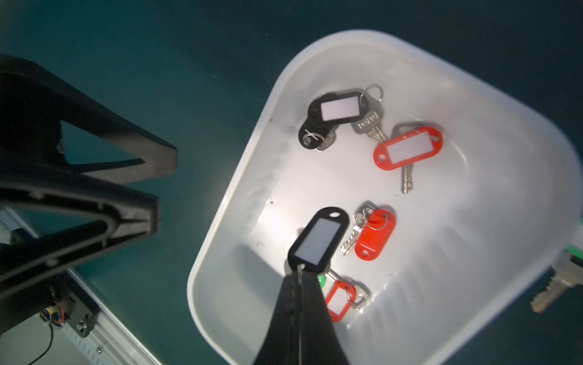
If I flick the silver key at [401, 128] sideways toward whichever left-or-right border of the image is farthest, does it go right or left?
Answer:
left
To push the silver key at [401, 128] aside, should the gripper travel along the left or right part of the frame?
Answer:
right
